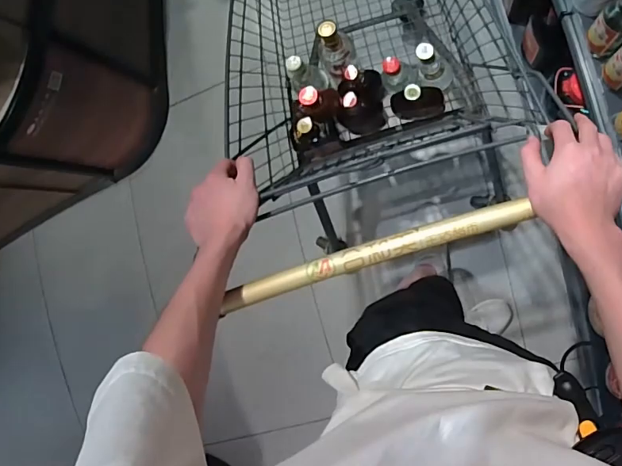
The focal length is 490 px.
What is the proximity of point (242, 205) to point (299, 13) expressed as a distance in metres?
0.691

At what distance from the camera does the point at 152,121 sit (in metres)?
1.599

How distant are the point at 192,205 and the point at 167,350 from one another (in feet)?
0.845

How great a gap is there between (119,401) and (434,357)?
0.358m

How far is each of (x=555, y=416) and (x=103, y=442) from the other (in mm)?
359

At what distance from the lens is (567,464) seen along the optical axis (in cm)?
29.9

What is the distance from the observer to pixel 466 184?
4.505 feet

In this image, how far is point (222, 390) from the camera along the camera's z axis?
5.103 ft

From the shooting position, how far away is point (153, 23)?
5.330ft

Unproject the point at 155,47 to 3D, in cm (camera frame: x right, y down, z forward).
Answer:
(-60.2, -67.8, 163.2)

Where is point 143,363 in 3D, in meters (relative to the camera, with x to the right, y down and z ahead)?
(-0.116, 0.079, 0.307)

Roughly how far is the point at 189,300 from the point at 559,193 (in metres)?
0.388

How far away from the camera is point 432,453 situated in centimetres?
28.7

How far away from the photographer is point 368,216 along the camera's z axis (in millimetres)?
1448

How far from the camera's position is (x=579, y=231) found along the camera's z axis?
0.428 m

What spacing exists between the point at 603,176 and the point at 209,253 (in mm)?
430

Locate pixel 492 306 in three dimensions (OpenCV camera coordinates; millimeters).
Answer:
(513, 206, 1302)

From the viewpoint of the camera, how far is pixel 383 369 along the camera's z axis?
0.518 m
